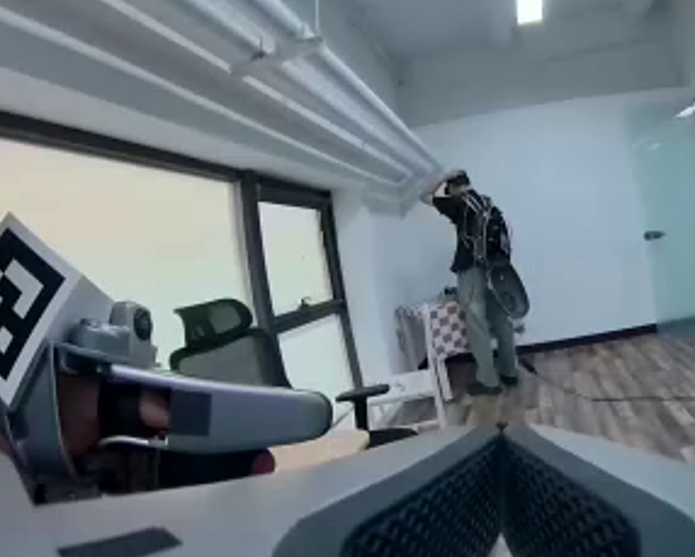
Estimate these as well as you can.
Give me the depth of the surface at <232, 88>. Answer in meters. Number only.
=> 1.672
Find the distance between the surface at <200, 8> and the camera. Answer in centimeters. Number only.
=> 115.8
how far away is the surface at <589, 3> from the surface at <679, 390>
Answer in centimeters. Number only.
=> 352.9
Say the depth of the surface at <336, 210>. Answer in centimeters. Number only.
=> 307.2
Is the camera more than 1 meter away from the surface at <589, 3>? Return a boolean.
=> true
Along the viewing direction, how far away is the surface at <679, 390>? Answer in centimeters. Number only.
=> 160.2
